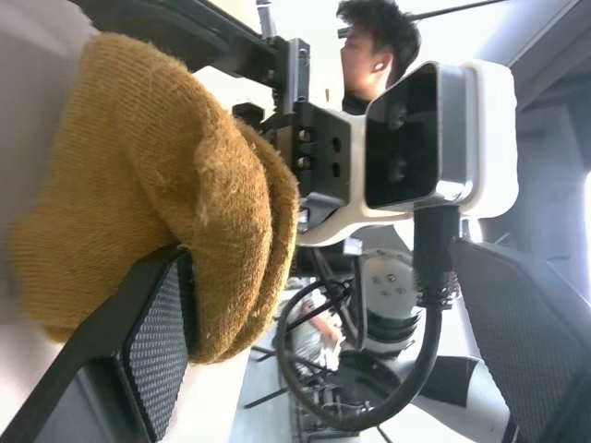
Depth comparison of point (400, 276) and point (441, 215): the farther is point (400, 276).
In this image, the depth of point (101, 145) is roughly 3.4 inches.
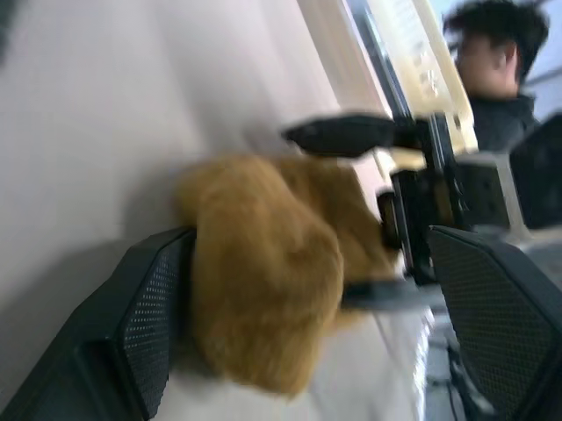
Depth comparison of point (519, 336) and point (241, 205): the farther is point (241, 205).
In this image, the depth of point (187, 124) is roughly 4.7 inches.
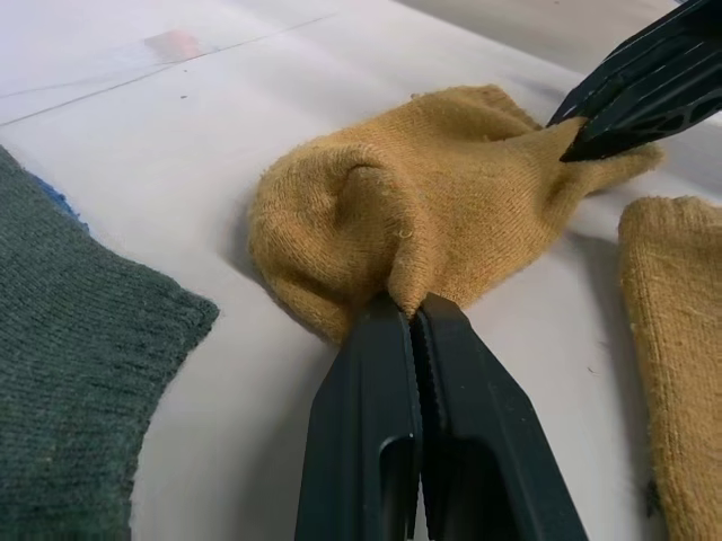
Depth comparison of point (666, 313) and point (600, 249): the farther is point (600, 249).
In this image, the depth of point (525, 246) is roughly 4.9 inches.
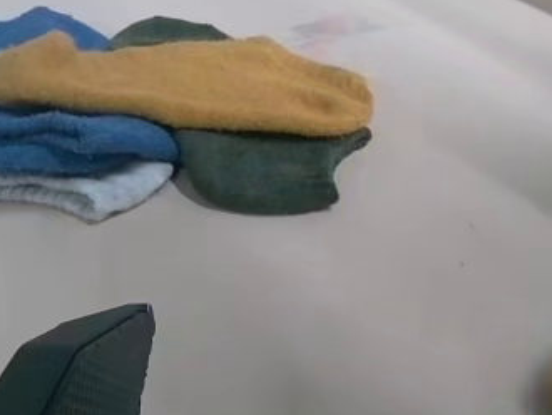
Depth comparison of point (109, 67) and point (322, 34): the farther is point (322, 34).
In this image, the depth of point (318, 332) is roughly 7.9 inches.
